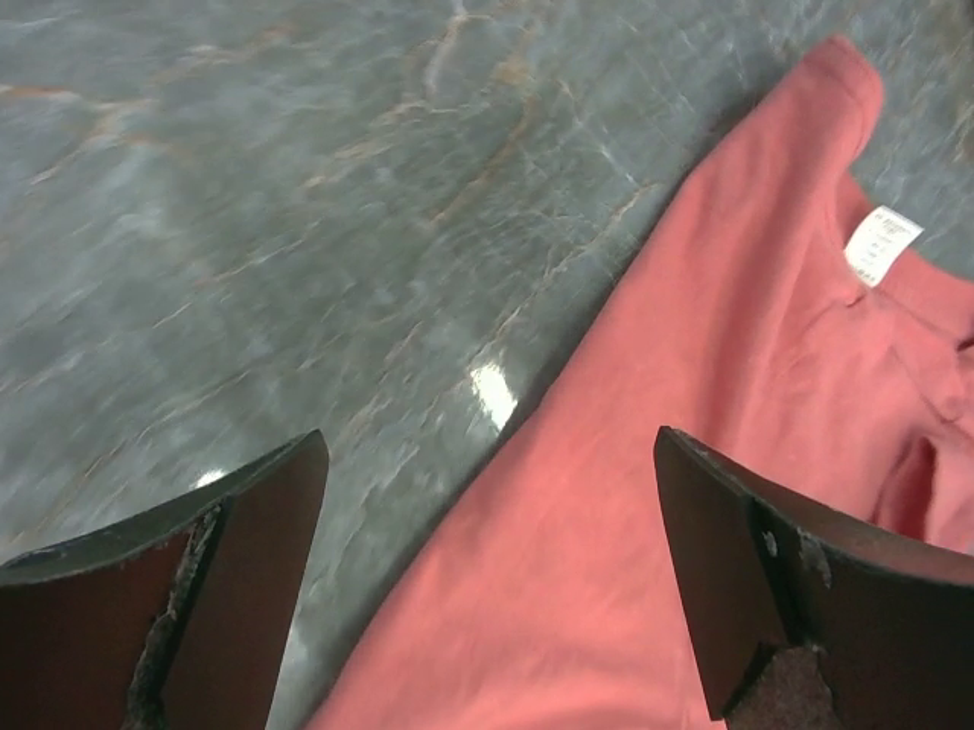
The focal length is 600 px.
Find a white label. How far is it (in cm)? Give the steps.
Location: (884, 234)
Edge pixels: (856, 269), (900, 216)
Size in pixels = sqrt((900 - 856)^2 + (269 - 216)^2) = 69 px
Physical size: about 3.0 cm
Distance from the camera = focal length * physical size / size in pixels = 600 * 3.0 / 69 = 26.1 cm
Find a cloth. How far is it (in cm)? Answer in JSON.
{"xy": [738, 335], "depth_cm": 25.8}
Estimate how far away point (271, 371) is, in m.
0.213
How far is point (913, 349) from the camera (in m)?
0.301
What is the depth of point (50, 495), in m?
0.196
